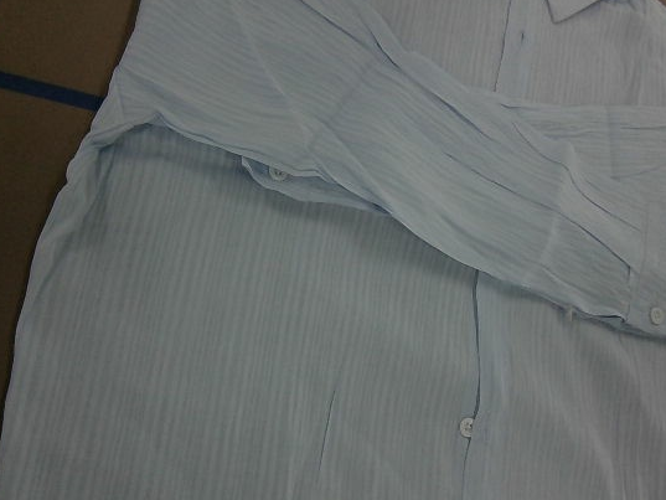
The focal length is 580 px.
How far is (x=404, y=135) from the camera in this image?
0.391 meters

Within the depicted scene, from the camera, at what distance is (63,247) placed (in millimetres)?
316

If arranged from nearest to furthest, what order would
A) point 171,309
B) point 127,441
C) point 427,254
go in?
point 127,441 < point 171,309 < point 427,254

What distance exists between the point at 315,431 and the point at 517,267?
0.176 m

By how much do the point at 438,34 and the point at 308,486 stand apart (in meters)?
0.325

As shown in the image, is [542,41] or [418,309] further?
[542,41]

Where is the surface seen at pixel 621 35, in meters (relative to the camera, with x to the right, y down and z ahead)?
(0.244, -0.181, 0.483)

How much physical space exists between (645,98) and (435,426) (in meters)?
0.328

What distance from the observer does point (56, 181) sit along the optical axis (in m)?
0.326

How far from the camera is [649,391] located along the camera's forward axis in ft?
1.362

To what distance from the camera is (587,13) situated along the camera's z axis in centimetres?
47.7

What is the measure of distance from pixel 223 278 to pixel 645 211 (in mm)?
328

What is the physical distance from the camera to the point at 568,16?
46.8cm

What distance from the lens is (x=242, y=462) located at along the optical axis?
1.060 ft

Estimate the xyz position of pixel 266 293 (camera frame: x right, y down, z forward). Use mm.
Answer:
(-40, 26, 347)

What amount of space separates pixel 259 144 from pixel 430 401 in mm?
192

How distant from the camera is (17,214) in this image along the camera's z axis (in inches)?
12.48

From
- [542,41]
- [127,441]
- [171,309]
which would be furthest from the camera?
[542,41]

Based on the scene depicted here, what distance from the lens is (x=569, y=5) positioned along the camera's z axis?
47.0 centimetres

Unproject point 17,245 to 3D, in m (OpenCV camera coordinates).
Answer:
(-0.170, -0.003, 0.314)

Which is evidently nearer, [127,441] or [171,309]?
[127,441]

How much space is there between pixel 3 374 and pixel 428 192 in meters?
0.267

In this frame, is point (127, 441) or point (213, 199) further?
point (213, 199)
